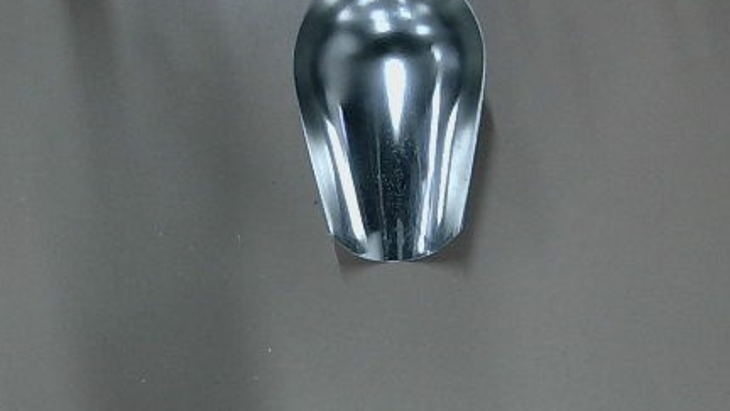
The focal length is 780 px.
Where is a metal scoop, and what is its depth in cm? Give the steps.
Position in the image: (387, 41)
Endpoints: (294, 51), (484, 51)
Span in pixels = 484 - 294 = 190 px
True span: about 9.5 cm
Distance = focal length * true span / span in pixels = 780 * 9.5 / 190 = 39.0 cm
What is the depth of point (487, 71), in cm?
42.6
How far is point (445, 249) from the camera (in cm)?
41.8
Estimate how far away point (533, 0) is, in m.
0.426
